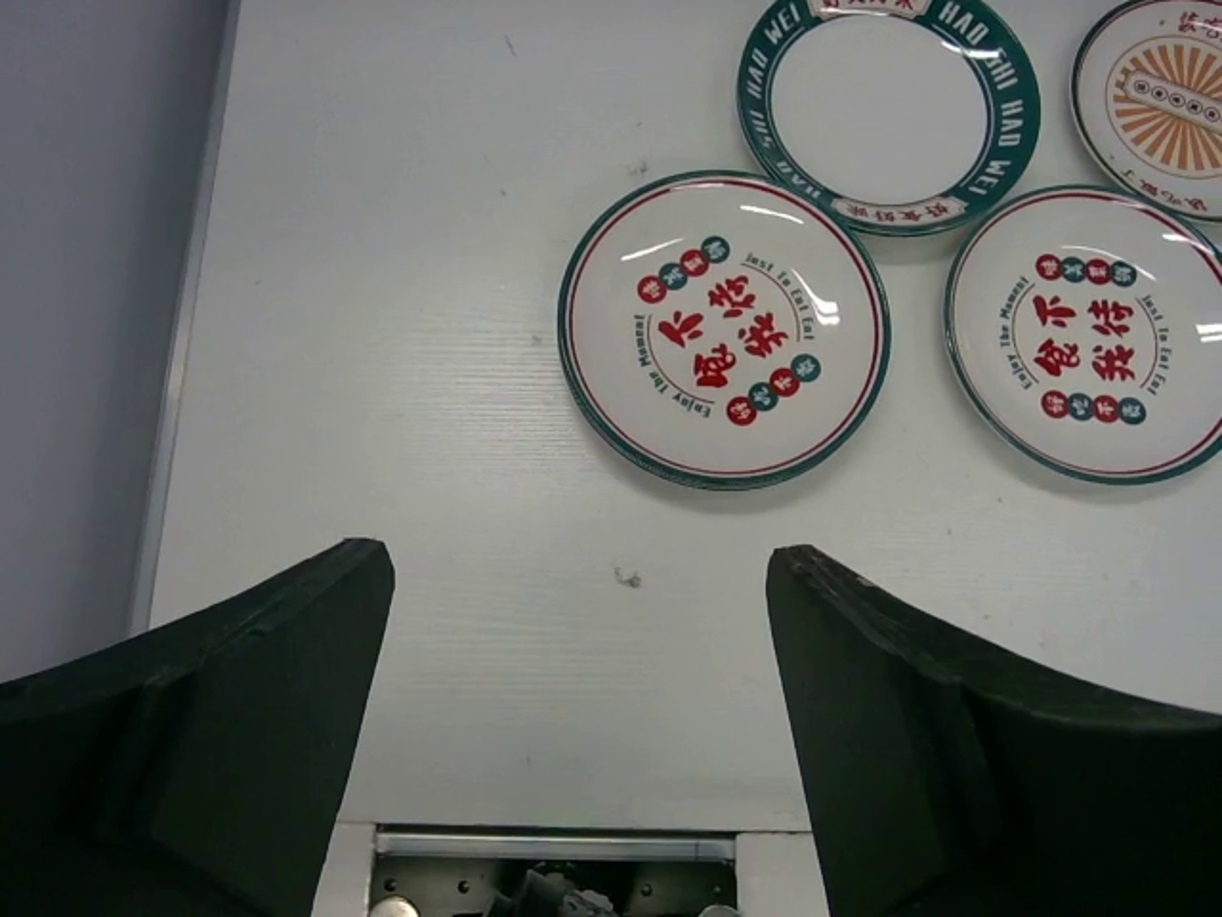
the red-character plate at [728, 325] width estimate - 19.7 centimeters
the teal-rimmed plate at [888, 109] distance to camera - 50.2 centimeters
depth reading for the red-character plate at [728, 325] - 46.0 centimeters
